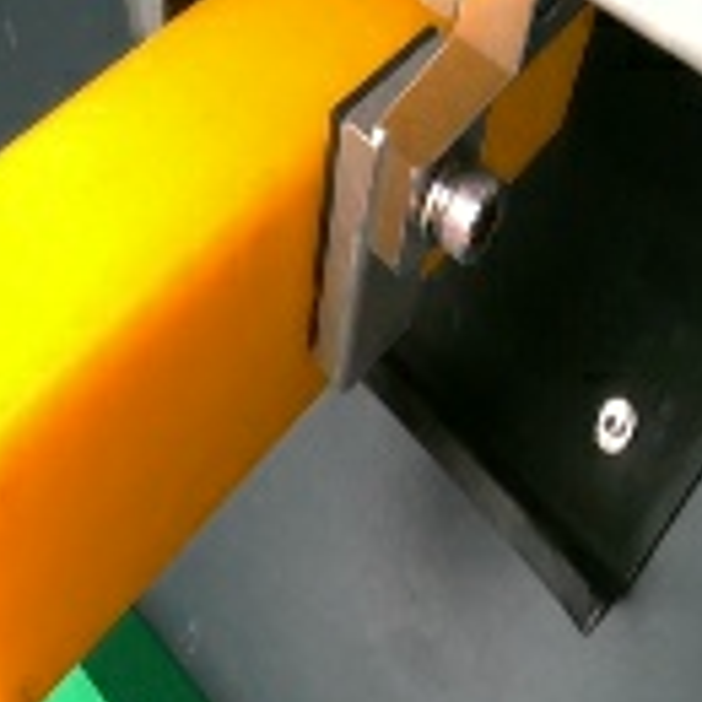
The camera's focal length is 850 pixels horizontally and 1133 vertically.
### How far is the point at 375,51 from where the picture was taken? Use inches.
about 5.2 inches

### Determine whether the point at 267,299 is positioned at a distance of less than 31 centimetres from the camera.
yes

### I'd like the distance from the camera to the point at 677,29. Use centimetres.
about 7.2 centimetres

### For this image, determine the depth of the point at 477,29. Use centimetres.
about 12.0 centimetres

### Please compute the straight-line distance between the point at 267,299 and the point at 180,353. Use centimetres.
about 1.8 centimetres

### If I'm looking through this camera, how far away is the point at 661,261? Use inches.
about 9.9 inches

